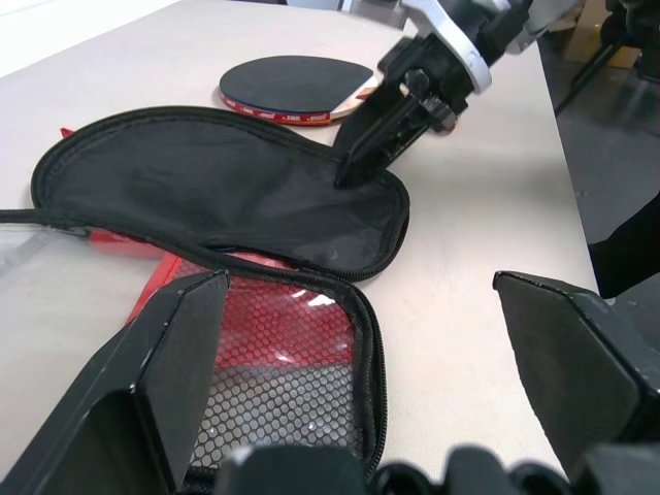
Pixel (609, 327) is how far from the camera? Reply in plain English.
Pixel (609, 327) is at a depth of 2.6 inches.
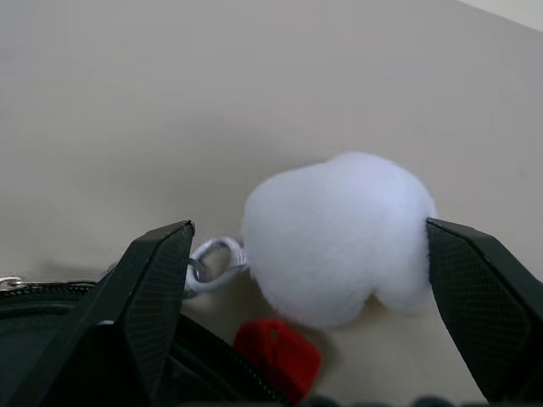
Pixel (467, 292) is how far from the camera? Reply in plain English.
Pixel (467, 292) is at a depth of 3.0 inches.
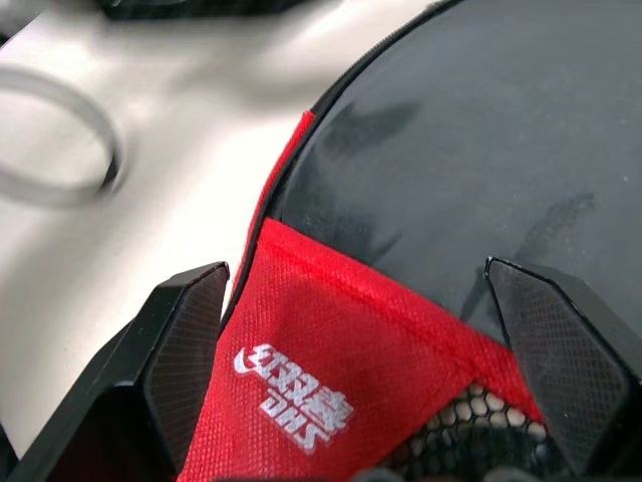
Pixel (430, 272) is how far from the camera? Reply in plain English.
Pixel (430, 272) is at a depth of 4.5 inches.
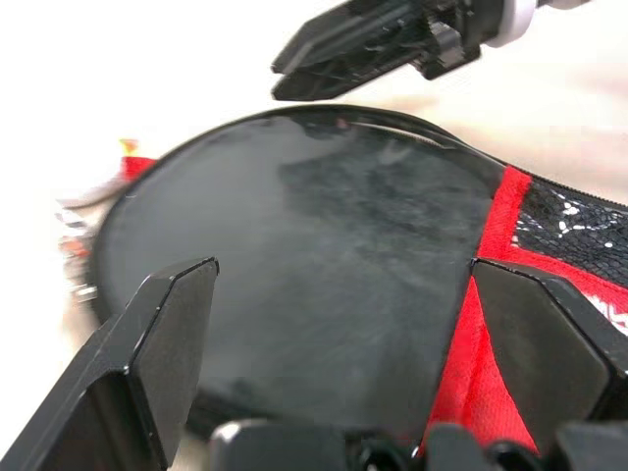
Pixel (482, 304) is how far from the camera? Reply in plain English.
Pixel (482, 304) is at a depth of 3.9 inches.
